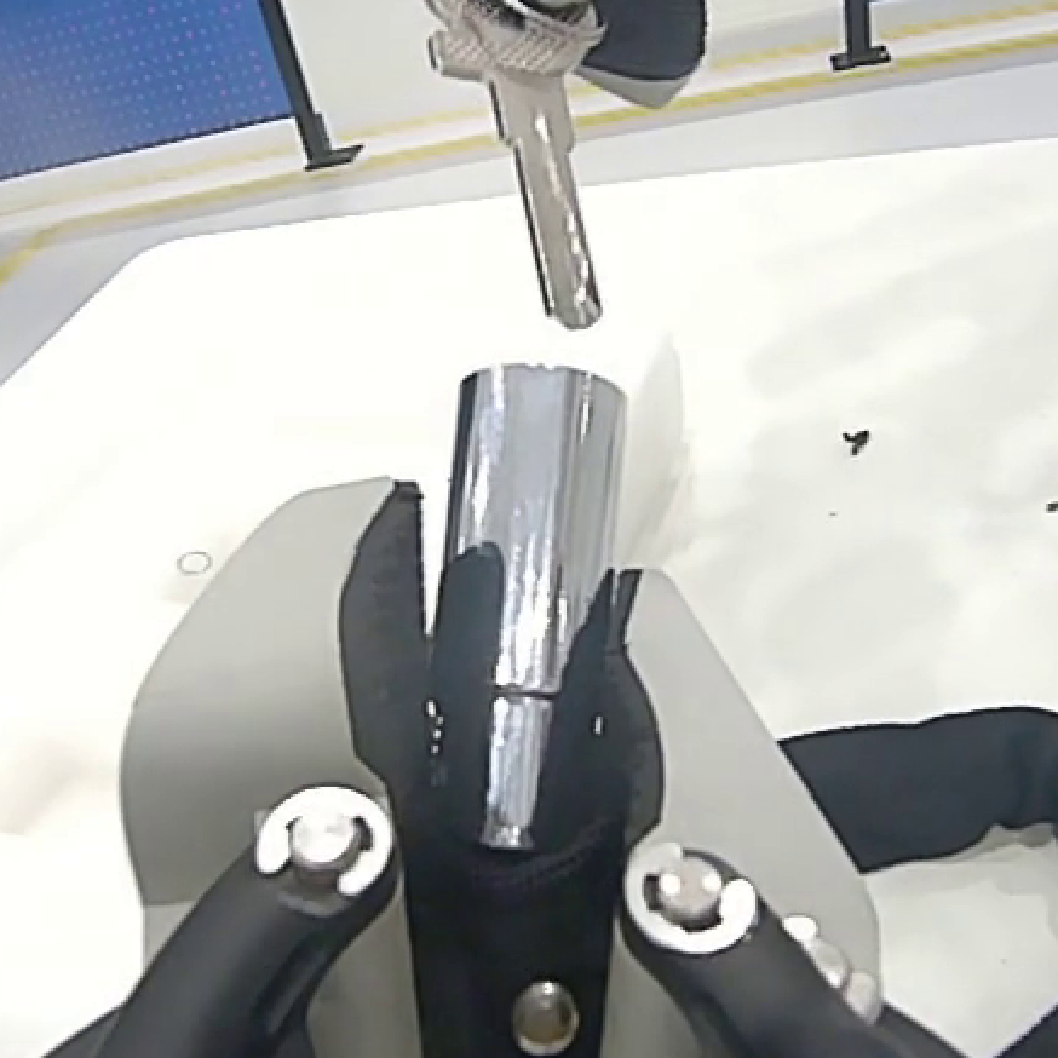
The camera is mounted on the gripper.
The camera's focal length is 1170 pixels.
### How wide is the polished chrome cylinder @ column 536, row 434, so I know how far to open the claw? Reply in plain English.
1.6 cm wide.

